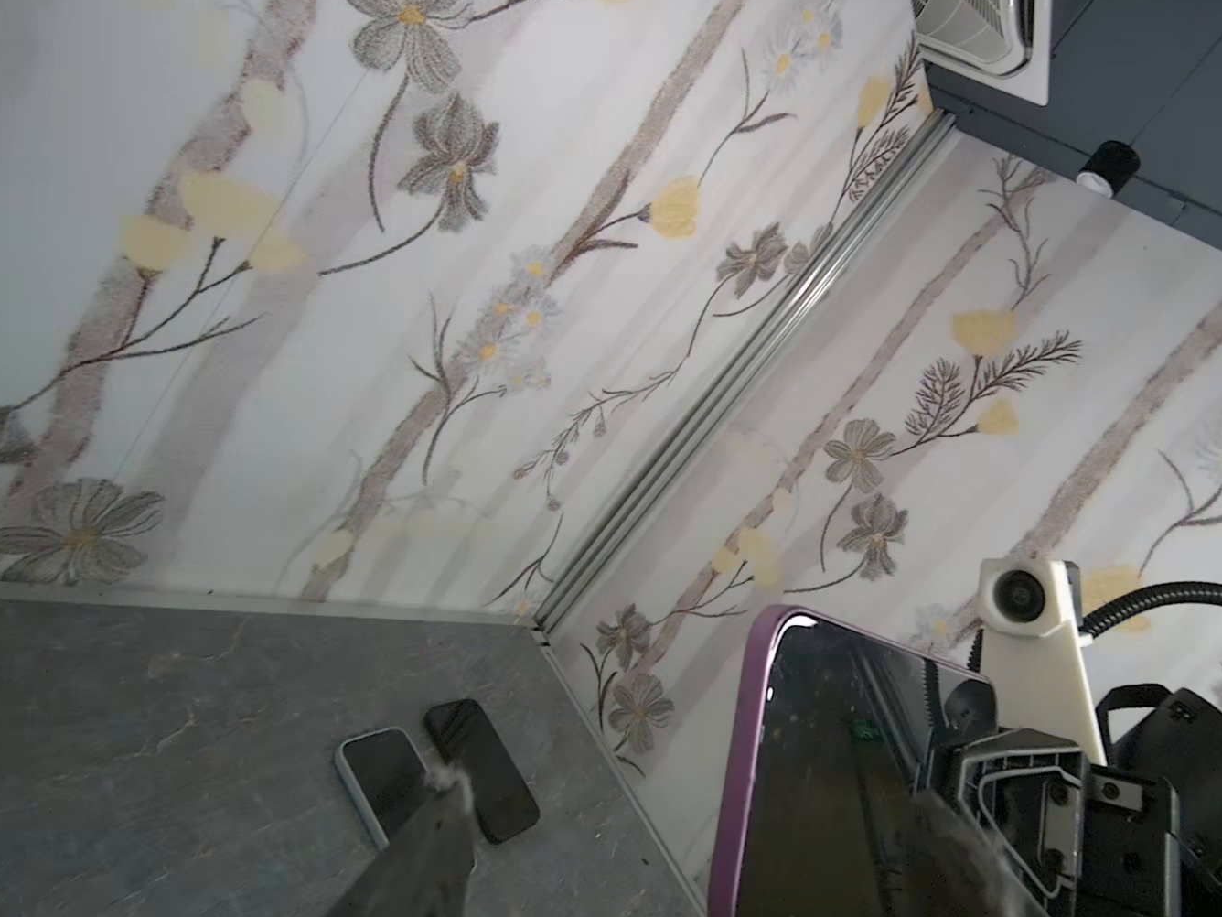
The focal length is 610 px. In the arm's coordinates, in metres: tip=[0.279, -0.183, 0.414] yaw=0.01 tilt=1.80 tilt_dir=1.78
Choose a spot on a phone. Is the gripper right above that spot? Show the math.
Phone: at (824, 797)
Where the gripper would land: below the image
Gap right in the image: about 0.045 m
Gap up in the image: about 0.047 m
Image right, in the arm's axes = (cos(yaw), sin(yaw)) = (cos(0.01), sin(0.01)) = (1.000, 0.010)
Image up, in the arm's axes = (-sin(yaw), cos(yaw)) = (-0.010, 1.000)
Move = gap right * image right + gap up * image up = 0.045 * (1.000, 0.010) + 0.047 * (-0.010, 1.000) = (0.045, 0.047) m
Target = tip + move = (0.279, -0.183) + (0.045, 0.047) = (0.324, -0.136) m
Length of the move = sqrt(0.045^2 + 0.047^2) = 0.065 m
Lined up (within 0.02 m)? 0.065 >= 0.02, so no
